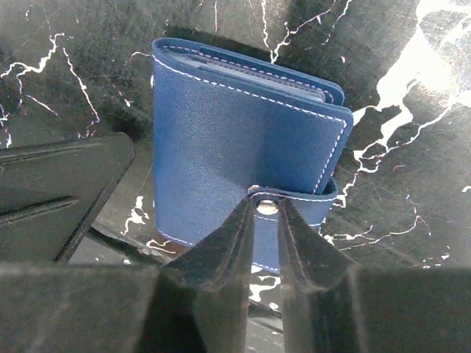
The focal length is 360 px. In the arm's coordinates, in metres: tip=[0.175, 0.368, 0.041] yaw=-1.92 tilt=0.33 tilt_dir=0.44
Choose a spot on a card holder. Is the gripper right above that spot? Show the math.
Card holder: pixel (252, 120)
Going straight down, the gripper lands at: (254, 191)
Offset right in the picture ≈ 0.001 m
Offset up in the picture ≈ 0.036 m
Picture right, in the arm's axes = (cos(yaw), sin(yaw)) = (cos(-1.92), sin(-1.92)) = (-0.342, -0.940)
Picture up, in the arm's axes = (-sin(yaw), cos(yaw)) = (0.940, -0.342)
Move = offset right * picture right + offset up * picture up = 0.001 * (-0.342, -0.940) + 0.036 * (0.940, -0.342) = (0.033, -0.013) m
Target = tip + move = (0.175, 0.368) + (0.033, -0.013) = (0.208, 0.355) m
Length of the move = sqrt(0.033^2 + (-0.013)^2) = 0.035 m
Lined up (within 0.02 m)? 0.035 >= 0.02, so no
